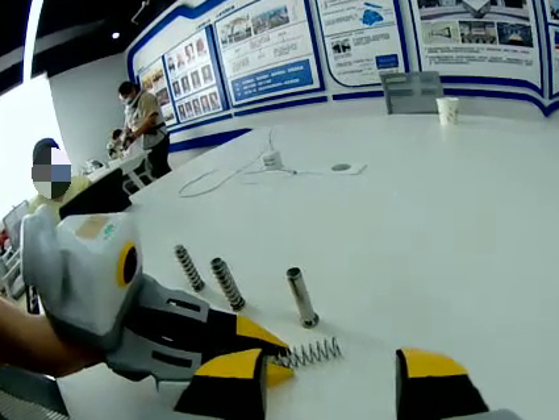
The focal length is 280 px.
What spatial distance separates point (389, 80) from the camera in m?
1.621

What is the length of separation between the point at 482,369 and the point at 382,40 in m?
2.253

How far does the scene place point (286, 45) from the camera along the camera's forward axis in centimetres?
224.6

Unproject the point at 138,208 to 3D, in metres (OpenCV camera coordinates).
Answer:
(-0.388, -0.007, 0.689)

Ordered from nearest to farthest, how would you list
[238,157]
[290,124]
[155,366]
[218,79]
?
[155,366] < [238,157] < [290,124] < [218,79]

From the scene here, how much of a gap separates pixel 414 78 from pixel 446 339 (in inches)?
75.32

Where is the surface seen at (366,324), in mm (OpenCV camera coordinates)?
(69, 95, 206)

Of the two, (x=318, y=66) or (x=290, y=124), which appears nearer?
(x=290, y=124)

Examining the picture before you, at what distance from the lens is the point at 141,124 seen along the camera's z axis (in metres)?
2.256

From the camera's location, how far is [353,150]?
0.635 metres

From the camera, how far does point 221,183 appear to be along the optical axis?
2.150 ft

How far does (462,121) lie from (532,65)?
141.9cm

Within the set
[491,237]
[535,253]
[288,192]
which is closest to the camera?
[535,253]

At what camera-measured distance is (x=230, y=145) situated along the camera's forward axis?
1.091 meters

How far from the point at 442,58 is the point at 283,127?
4.648 feet

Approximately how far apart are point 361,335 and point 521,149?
0.588 m

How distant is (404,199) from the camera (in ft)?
1.218

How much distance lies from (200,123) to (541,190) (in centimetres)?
370.2

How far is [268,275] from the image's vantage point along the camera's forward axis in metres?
0.301

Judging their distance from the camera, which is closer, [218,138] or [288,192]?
[288,192]

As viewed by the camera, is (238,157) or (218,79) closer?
(238,157)

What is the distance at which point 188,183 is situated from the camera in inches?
29.23

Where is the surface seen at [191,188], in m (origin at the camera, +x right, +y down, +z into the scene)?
(-0.229, -0.055, 0.690)
